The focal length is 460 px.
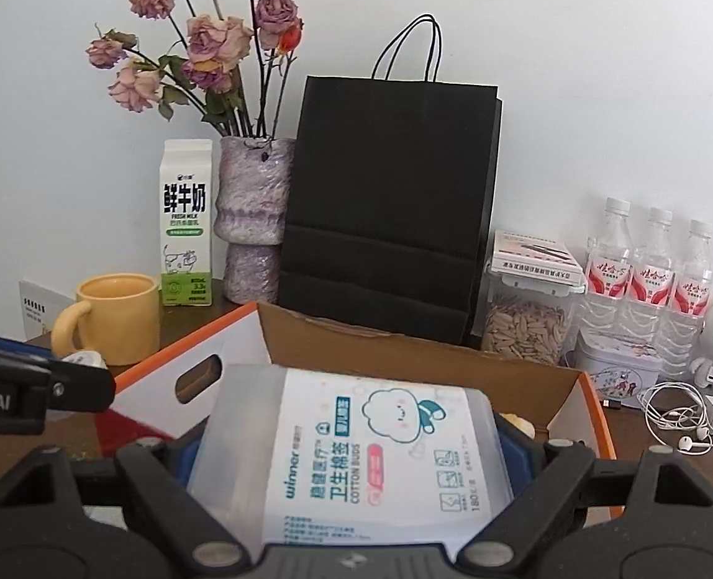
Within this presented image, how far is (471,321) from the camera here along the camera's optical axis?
0.556 m

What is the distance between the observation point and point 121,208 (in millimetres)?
867

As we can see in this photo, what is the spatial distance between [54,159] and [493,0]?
1019 mm

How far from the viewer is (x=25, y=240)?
1052 millimetres

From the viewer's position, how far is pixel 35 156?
965 mm

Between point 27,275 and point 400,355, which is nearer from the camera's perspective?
point 400,355

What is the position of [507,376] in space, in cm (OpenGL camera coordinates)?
(13.7, -7.8, -40.0)

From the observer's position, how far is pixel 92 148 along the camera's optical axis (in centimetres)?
87.2

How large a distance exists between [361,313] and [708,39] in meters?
0.632

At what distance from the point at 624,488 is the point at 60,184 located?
47.14 inches

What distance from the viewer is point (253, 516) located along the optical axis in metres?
0.085

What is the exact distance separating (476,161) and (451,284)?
0.146 metres

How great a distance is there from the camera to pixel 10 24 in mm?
940

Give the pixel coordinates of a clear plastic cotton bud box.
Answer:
(372, 450)

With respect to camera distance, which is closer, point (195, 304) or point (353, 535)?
point (353, 535)

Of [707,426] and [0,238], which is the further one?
[0,238]

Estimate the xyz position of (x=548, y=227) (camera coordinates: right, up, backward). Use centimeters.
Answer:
(25.7, 8.5, -58.1)

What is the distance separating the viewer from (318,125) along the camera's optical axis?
56.0 centimetres
